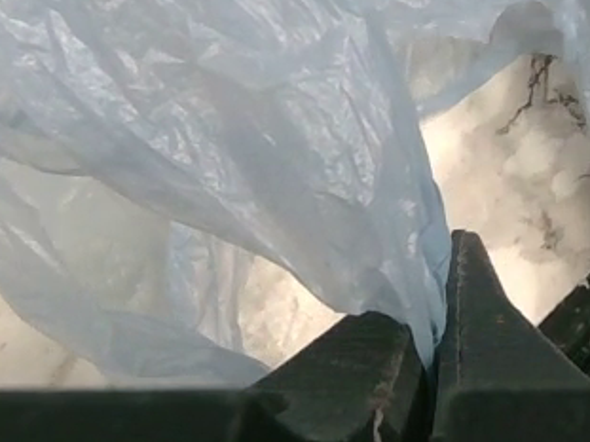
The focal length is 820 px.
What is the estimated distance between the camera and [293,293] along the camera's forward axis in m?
0.241

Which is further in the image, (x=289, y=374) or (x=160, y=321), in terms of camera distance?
(x=160, y=321)

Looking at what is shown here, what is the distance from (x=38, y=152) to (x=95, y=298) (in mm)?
49

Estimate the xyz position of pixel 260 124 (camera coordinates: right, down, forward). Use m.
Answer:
(-0.006, -0.018, 0.158)

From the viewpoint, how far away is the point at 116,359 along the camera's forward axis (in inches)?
8.70

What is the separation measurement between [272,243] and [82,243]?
0.081 metres

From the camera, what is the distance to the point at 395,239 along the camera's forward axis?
0.454ft

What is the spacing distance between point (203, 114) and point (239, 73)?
11mm

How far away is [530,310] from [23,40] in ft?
0.572

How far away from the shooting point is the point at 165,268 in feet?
0.747

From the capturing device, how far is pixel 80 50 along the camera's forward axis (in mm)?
174

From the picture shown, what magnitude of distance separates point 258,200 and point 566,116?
0.167 metres

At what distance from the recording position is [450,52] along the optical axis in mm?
250

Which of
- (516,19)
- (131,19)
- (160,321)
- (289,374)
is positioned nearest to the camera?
(289,374)

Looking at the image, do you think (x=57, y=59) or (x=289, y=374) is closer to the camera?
(x=289, y=374)

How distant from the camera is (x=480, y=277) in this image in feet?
0.381

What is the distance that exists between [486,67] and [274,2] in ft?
0.386

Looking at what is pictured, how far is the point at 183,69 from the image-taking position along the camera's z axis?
0.549ft

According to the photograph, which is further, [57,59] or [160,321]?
[160,321]

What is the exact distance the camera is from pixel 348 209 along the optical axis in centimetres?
14.5

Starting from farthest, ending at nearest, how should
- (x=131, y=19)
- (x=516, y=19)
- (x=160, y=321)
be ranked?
(x=516, y=19)
(x=160, y=321)
(x=131, y=19)

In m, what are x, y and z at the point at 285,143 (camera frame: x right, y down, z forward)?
(-0.001, -0.014, 0.155)

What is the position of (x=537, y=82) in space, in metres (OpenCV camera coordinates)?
(0.085, -0.049, 0.280)
